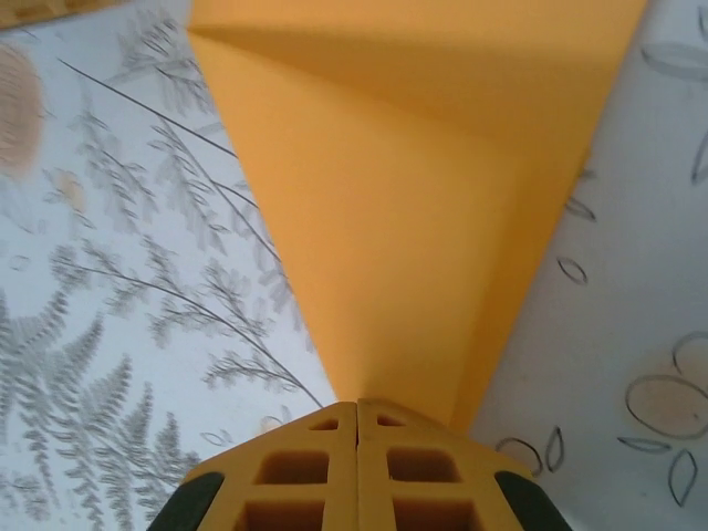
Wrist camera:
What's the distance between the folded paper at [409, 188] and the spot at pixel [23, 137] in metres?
roughly 0.149 m
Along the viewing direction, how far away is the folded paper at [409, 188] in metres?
roughly 0.089 m
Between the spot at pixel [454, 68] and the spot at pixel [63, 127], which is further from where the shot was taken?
the spot at pixel [63, 127]
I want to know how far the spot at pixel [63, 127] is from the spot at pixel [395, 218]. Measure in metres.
roughly 0.123 m
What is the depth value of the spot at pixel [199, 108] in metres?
roughly 0.115 m
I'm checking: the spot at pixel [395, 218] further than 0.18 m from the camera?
nope
